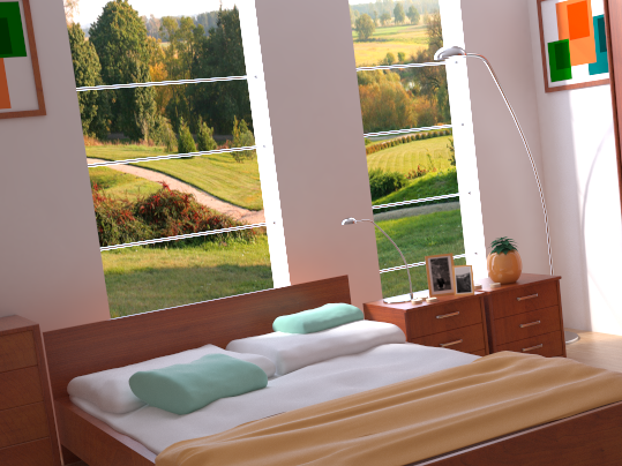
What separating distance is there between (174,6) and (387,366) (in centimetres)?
374

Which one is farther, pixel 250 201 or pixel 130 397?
pixel 250 201

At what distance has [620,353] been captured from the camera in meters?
4.95

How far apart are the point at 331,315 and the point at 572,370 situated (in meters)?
1.34

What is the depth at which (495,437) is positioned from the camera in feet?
9.54

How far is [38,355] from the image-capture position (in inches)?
160

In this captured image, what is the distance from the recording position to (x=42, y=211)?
176 inches

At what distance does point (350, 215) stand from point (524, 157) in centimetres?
116

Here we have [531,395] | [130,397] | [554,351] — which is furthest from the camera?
[554,351]

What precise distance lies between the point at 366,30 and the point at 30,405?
13.4 ft

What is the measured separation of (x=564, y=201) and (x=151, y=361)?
2.56 meters

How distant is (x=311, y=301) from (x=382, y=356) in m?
0.73

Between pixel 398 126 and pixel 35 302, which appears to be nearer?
pixel 35 302

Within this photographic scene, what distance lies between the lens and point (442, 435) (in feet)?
9.49

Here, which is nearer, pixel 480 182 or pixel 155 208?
pixel 480 182

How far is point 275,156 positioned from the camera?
4961 millimetres

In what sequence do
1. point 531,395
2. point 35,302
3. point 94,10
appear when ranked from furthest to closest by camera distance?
point 94,10
point 35,302
point 531,395

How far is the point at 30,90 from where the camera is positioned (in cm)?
443

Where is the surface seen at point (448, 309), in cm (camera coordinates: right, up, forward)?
(62, -35, 460)

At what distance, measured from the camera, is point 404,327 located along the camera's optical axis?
4501 millimetres

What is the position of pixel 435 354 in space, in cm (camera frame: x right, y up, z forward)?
(49, -48, 401)

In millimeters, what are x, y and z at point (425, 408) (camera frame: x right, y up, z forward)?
(356, -548, 3154)

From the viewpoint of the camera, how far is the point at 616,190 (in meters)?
5.23
